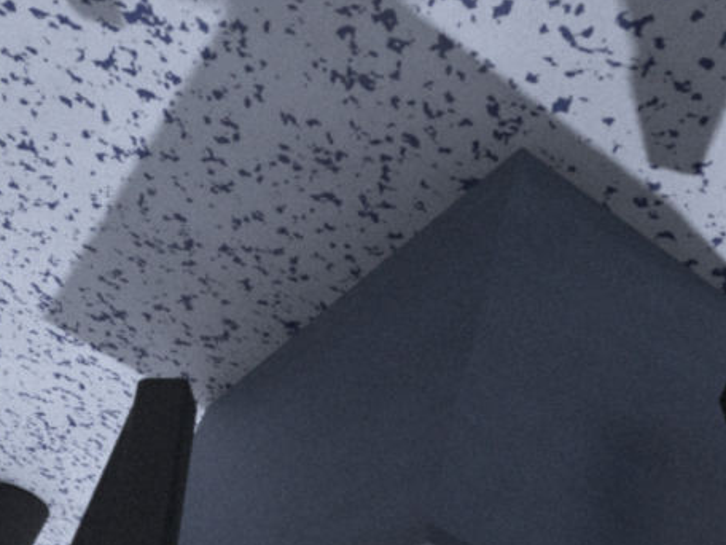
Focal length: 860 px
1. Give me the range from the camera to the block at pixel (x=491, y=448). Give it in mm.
97
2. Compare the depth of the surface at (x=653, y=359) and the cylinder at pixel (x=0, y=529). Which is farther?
cylinder at pixel (x=0, y=529)
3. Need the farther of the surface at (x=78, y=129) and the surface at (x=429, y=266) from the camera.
surface at (x=78, y=129)
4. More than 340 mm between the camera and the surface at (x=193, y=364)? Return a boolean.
false
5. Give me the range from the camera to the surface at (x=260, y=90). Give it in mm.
132
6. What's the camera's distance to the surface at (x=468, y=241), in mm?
122
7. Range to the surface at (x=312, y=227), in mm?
153
